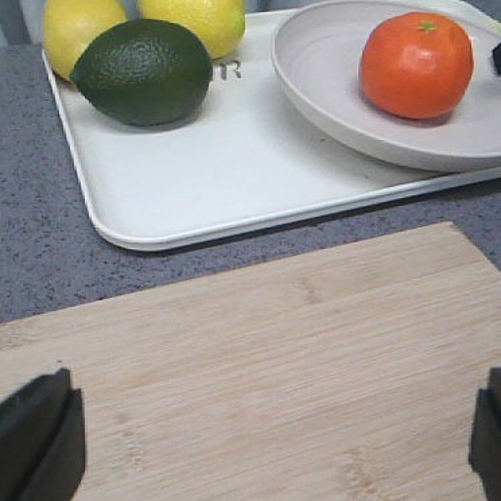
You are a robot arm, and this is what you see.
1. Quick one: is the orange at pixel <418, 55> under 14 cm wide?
Yes.
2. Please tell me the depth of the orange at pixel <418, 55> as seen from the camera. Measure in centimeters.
Depth: 41.4 cm.
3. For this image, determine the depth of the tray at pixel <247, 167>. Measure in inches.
16.2 in or so.
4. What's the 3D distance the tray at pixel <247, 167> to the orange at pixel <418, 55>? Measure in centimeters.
roughly 12.7 cm
